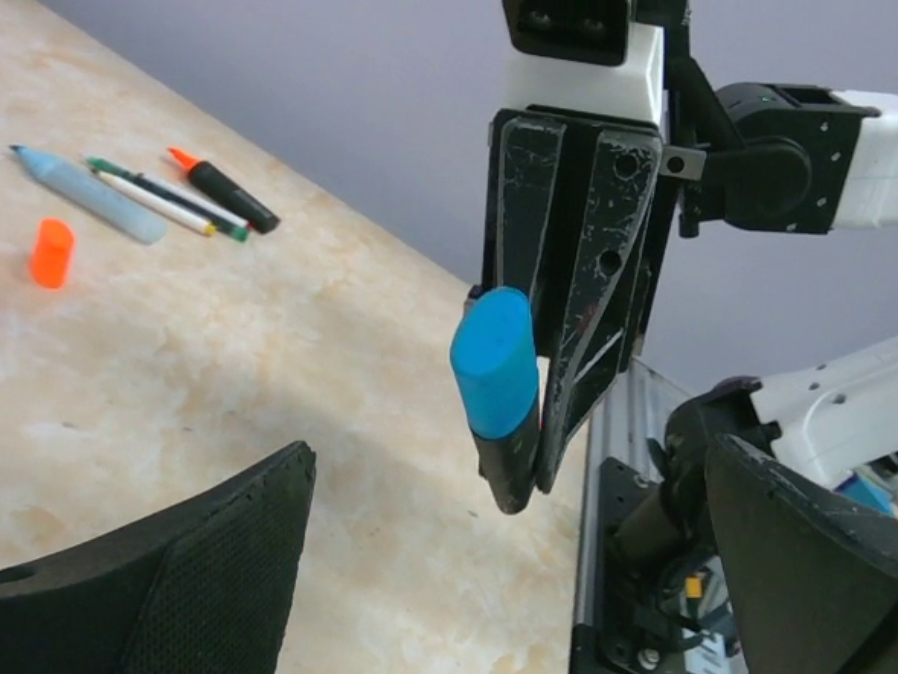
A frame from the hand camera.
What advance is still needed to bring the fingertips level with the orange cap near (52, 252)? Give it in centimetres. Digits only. 20.1
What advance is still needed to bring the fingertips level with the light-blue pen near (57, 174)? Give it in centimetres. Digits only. 28.8
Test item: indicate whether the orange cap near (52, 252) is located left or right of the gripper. left
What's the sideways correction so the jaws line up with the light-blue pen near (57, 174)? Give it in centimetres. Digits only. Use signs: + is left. +29.9
